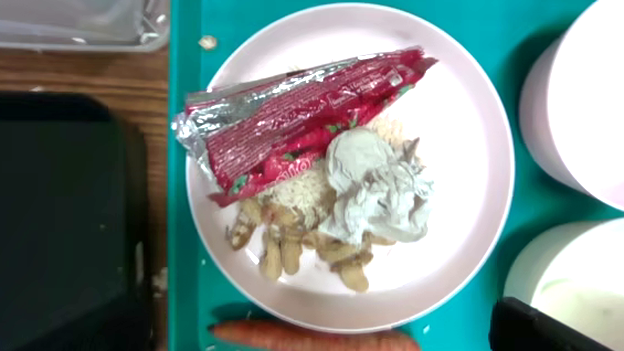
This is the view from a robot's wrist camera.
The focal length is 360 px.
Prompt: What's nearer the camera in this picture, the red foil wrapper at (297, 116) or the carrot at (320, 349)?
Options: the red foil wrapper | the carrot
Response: the red foil wrapper

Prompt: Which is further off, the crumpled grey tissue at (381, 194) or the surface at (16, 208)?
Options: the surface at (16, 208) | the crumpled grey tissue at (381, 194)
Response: the surface at (16, 208)

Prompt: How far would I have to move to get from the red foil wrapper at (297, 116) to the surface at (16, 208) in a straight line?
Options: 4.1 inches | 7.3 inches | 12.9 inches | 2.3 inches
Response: 7.3 inches

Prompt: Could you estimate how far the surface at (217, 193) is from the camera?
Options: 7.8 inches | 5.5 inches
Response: 7.8 inches

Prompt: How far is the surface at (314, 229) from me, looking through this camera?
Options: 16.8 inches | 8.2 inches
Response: 8.2 inches

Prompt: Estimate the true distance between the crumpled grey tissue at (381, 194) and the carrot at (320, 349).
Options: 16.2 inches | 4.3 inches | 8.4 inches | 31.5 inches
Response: 4.3 inches

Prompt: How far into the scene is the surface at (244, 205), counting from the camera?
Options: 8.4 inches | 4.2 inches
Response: 8.4 inches

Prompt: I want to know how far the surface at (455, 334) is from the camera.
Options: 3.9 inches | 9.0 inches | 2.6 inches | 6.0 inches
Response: 9.0 inches

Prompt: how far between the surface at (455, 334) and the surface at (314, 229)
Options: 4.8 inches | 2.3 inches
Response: 4.8 inches

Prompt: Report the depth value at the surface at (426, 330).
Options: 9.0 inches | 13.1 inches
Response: 9.0 inches

